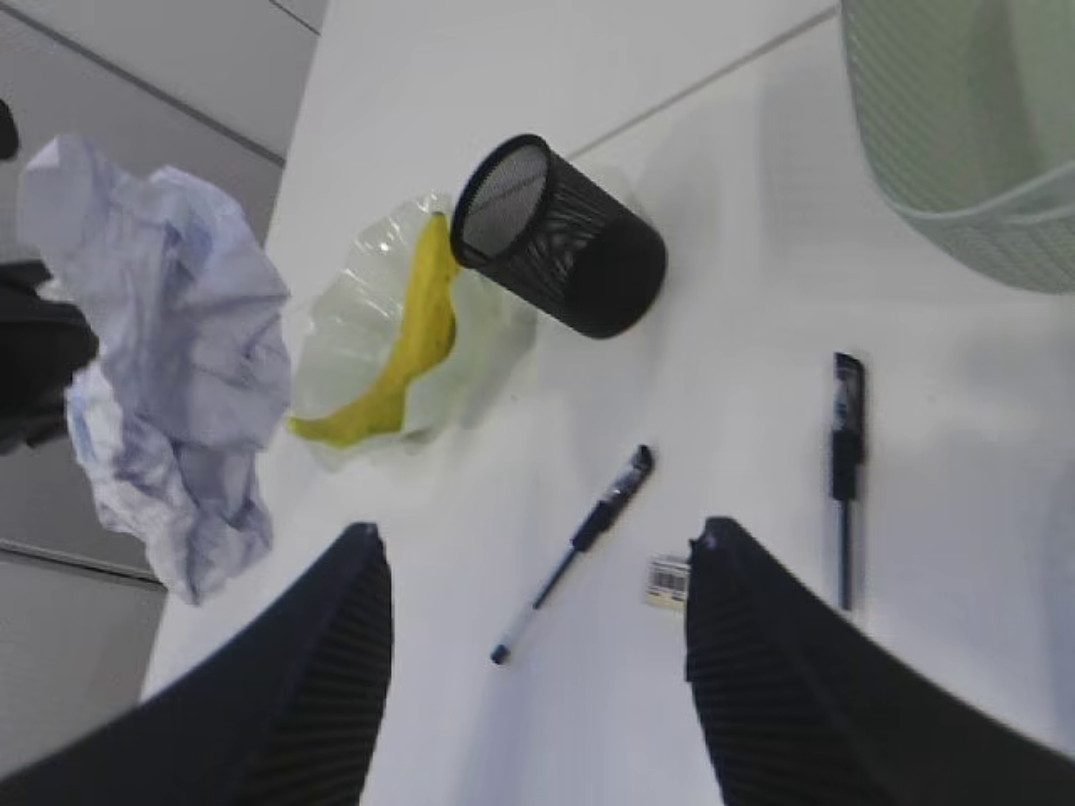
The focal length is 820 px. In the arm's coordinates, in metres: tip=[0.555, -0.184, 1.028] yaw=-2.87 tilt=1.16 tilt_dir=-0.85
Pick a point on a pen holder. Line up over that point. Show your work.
Pen holder: pixel (563, 244)
Going straight down, the gripper lands at: (1057, 717)
Gap right in the image ≈ -0.146 m
Gap up in the image ≈ 0.248 m
Image right, in the arm's axes = (cos(yaw), sin(yaw)) = (cos(-2.87), sin(-2.87)) = (-0.963, -0.268)
Image up, in the arm's axes = (-sin(yaw), cos(yaw)) = (0.268, -0.963)
Move = gap right × image right + gap up × image up = -0.146 × (-0.963, -0.268) + 0.248 × (0.268, -0.963) = (0.207, -0.200) m
Target = tip + move = (0.555, -0.184) + (0.207, -0.200) = (0.762, -0.384) m
Distance to move = √(0.207² + (-0.200)²) = 0.288 m
Lined up before moving (within 0.02 m)? 0.288 ≥ 0.02, so no
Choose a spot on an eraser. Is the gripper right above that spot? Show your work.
Eraser: pixel (671, 581)
Going straight down, the gripper lands at: (1057, 717)
Gap right in the image ≈ -0.149 m
Gap up in the image ≈ 0.080 m
Image right, in the arm's axes = (cos(yaw), sin(yaw)) = (cos(-2.87), sin(-2.87)) = (-0.963, -0.268)
Image up, in the arm's axes = (-sin(yaw), cos(yaw)) = (0.268, -0.963)
Move = gap right × image right + gap up × image up = -0.149 × (-0.963, -0.268) + 0.080 × (0.268, -0.963) = (0.165, -0.037) m
Target = tip + move = (0.555, -0.184) + (0.165, -0.037) = (0.720, -0.221) m
Distance to move = √(0.165² + (-0.037)²) = 0.169 m
Lined up (within 0.02 m)? 0.169 ≥ 0.02, so no
